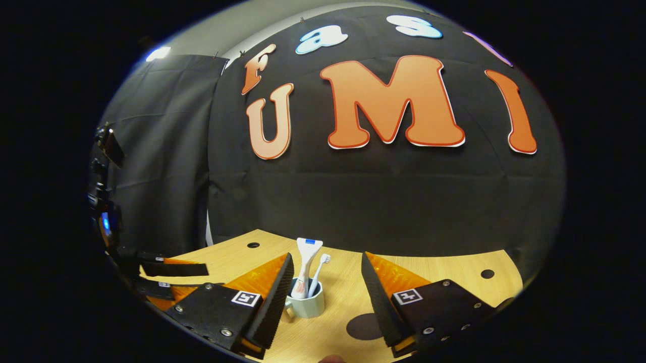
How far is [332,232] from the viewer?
496mm

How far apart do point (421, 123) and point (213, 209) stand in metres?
0.974

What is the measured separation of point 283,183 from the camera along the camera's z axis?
548mm

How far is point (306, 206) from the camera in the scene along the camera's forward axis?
0.523 meters

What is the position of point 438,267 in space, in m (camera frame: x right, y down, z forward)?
(0.309, 0.253, 0.302)

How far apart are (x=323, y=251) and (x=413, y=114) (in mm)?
520

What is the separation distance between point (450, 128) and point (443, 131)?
0.023 metres

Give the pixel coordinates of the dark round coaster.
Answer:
[363, 326]

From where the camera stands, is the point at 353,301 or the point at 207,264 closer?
the point at 353,301

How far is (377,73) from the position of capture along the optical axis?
300mm

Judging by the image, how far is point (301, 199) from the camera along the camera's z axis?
524mm

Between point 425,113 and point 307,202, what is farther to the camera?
point 307,202

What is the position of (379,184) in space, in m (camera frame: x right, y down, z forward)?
(0.136, -0.007, 0.387)

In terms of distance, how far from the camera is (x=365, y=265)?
127 mm

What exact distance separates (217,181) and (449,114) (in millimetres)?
951

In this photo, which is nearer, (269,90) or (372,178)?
(372,178)

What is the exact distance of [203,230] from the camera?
69.0cm

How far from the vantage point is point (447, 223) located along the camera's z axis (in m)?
0.314
